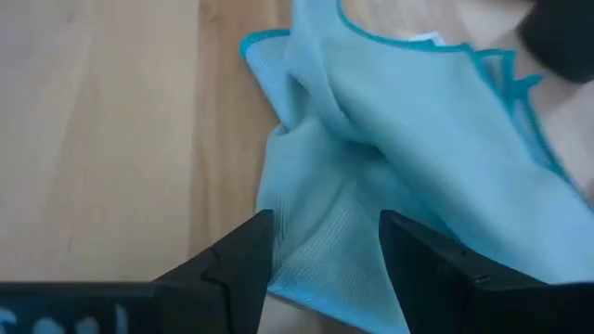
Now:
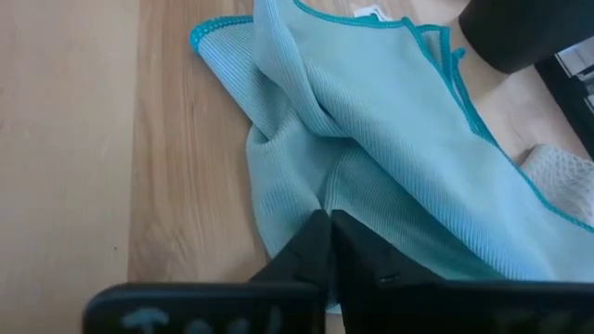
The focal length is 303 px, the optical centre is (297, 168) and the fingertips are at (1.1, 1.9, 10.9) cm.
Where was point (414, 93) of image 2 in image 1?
[465, 117]
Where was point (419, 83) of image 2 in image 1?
[470, 105]
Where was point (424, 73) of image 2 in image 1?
[480, 99]
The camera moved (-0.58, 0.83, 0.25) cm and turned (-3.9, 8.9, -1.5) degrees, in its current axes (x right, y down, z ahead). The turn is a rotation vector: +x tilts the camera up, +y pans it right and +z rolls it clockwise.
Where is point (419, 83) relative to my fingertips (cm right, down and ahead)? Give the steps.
In image 1: (470, 105)
Lens distortion: small
Without the rotation = (470, 105) rotated by (3.9, -8.9, 1.5) degrees = (416, 92)
Parallax in y = 92 - 83 = 9 px, too small to triangulate
Estimated depth ≈ 18.0 cm
Right of the camera = (x - centre x) · depth / focal length = (419 - 297) · 18.0 / 303 = 7.2 cm
Down from the camera = (y - centre y) · depth / focal length = (83 - 168) · 18.0 / 303 = -5.0 cm
From the fingertips = (right, down, depth) - fingertips = (7.2, -5.0, 18.0) - (1.1, 1.9, 10.9) = (6.1, -6.9, 7.1) cm
Would the fingertips close on that exact spot? no
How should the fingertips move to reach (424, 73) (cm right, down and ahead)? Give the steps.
In image 1: (480, 99)
Lens distortion: small
Without the rotation = (480, 99) rotated by (3.9, -8.9, 1.5) degrees = (425, 87)
Parallax in y = 87 - 73 = 14 px
Pixels from centre = 87 - 168 = -81 px
Depth = (focal length · move down - pixels from centre · move ahead) / parallax = (303 · 0.83 - (-81) · 0.25) / 14 = (251.49 - (-20.25)) / 14 = 271.74 / 14 = 19.4 cm
Right of the camera = (x - centre x) · depth / focal length = (424 - 297) · 19.4 / 303 = 8.1 cm
Down from the camera = (y - centre y) · depth / focal length = (73 - 168) · 19.4 / 303 = -6.1 cm
From the fingertips = (right, down, depth) - fingertips = (8.1, -6.1, 19.4) - (1.1, 1.9, 10.9) = (7.0, -8.0, 8.5) cm
Would the fingertips close on that exact spot? no
